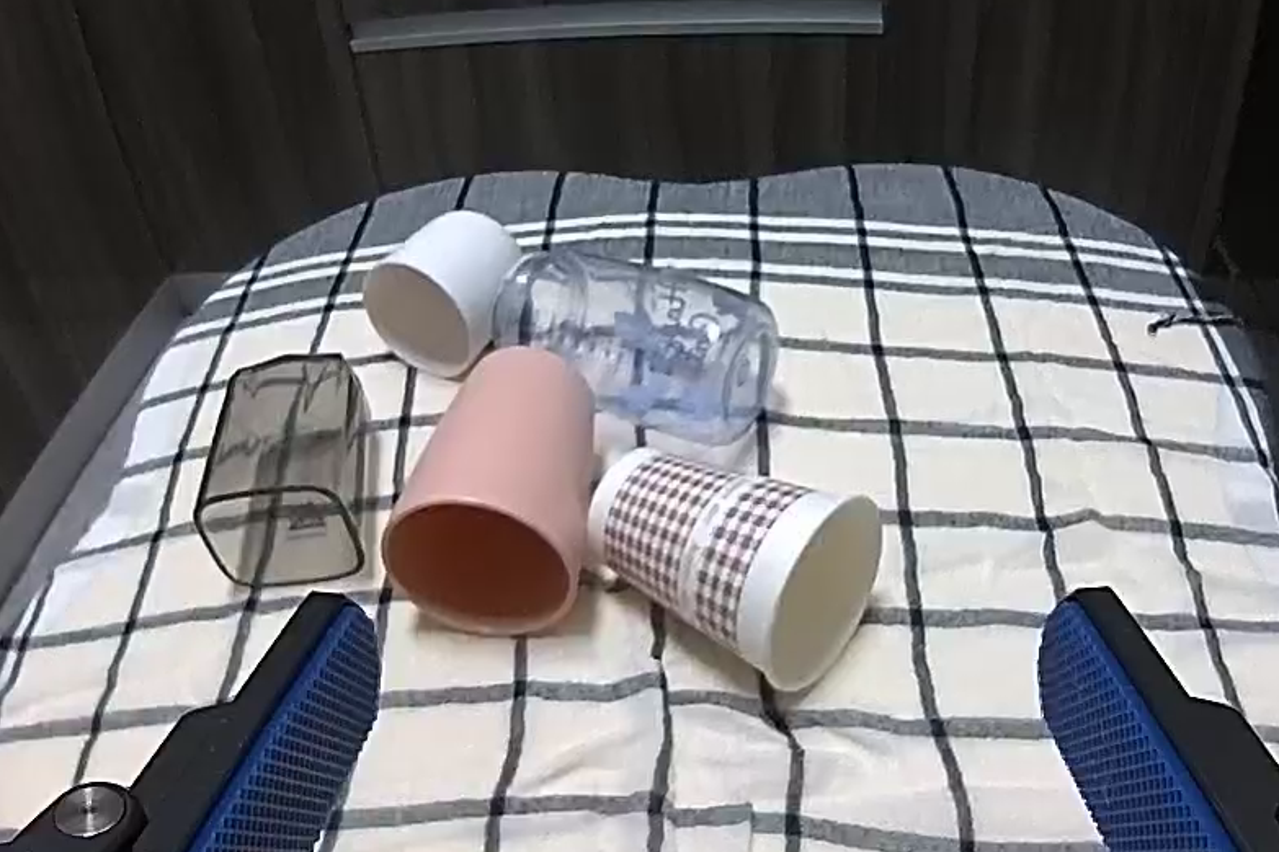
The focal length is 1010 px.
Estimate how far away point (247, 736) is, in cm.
8.4
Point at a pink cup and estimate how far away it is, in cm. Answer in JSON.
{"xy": [469, 573], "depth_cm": 38.7}
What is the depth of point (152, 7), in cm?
104.9
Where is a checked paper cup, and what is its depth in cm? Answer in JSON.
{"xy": [770, 567], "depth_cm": 32.3}
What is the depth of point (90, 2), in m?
1.044
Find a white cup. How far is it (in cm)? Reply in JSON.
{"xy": [433, 294], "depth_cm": 47.0}
